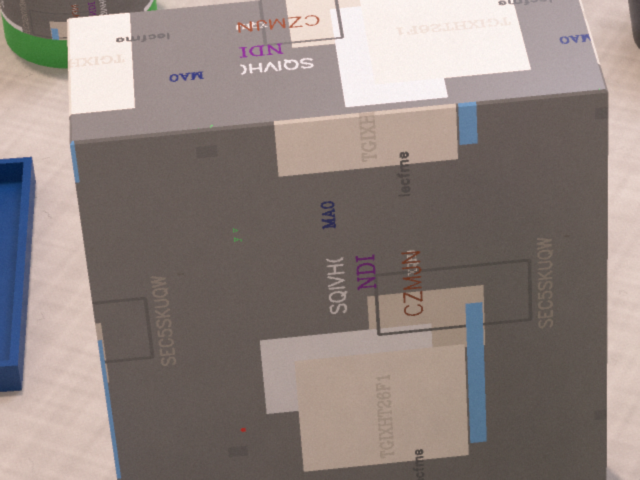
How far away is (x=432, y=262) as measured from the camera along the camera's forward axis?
0.844m

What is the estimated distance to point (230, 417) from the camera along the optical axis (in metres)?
0.875

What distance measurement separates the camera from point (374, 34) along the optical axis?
84.2cm

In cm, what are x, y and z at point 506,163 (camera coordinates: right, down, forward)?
(5.6, -2.3, 82.4)

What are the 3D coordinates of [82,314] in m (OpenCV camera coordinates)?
(-0.091, 0.029, 1.059)

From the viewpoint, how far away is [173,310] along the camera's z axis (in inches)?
33.35

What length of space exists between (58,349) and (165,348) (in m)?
0.194

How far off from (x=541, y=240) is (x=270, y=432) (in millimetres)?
110

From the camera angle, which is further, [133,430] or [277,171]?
[133,430]

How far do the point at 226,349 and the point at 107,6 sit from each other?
0.354 meters

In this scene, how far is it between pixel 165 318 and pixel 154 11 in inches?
3.79

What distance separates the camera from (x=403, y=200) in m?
0.829

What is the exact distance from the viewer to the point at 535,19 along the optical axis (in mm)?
843

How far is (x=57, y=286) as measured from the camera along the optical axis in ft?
3.523

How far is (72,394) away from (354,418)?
0.575ft

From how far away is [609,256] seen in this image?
3.504ft

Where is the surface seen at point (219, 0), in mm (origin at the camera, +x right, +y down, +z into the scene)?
(-45, -107, 1231)

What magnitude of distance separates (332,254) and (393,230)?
20 millimetres

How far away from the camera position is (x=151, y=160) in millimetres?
812

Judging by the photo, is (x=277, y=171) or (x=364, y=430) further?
(x=364, y=430)
